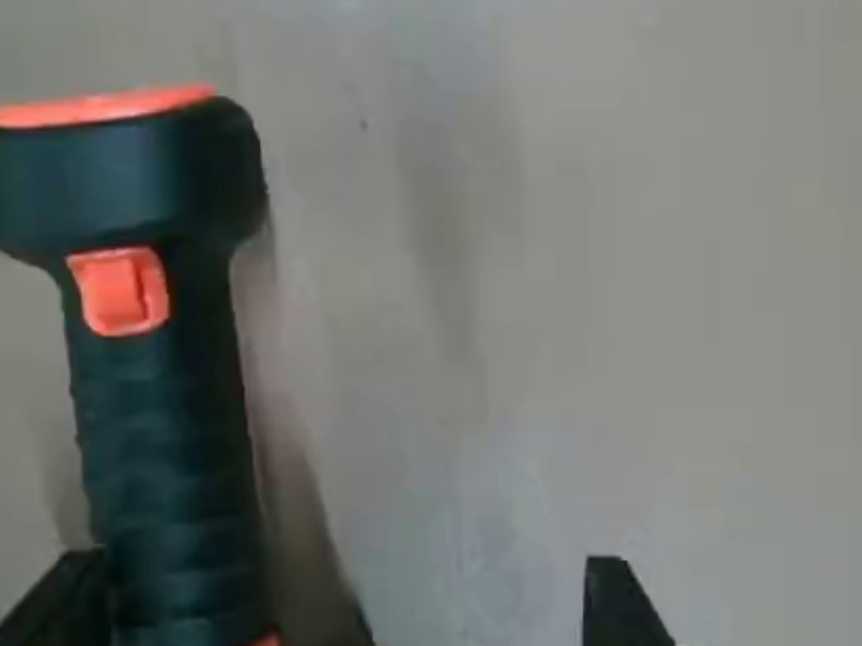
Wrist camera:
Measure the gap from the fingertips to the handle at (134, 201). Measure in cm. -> Around 8.1 cm, I'd say.
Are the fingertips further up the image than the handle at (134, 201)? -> No.
